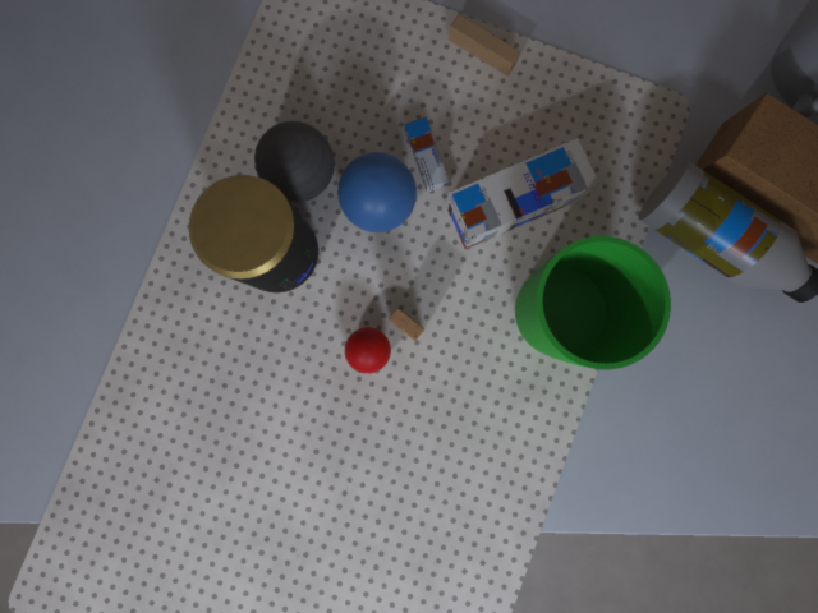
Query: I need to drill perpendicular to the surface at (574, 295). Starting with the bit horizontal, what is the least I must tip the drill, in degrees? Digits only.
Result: 90
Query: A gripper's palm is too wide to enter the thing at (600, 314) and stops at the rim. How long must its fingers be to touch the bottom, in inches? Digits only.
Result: 3.8
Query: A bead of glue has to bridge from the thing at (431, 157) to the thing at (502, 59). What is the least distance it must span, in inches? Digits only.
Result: 3.0
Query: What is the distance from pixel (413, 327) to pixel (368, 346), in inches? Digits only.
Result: 1.6
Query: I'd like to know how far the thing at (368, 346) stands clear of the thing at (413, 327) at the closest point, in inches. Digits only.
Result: 0.5
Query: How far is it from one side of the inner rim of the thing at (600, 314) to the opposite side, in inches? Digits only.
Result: 3.4
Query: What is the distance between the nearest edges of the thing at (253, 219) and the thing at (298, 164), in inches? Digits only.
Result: 0.2
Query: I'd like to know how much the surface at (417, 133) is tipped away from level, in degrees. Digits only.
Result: 1
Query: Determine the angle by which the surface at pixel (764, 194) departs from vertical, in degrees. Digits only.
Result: 0
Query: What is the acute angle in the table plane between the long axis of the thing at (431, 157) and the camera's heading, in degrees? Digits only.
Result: 18
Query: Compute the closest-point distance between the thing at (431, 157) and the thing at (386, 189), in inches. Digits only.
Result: 0.6
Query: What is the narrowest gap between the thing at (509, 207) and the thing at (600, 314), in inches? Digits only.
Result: 1.6
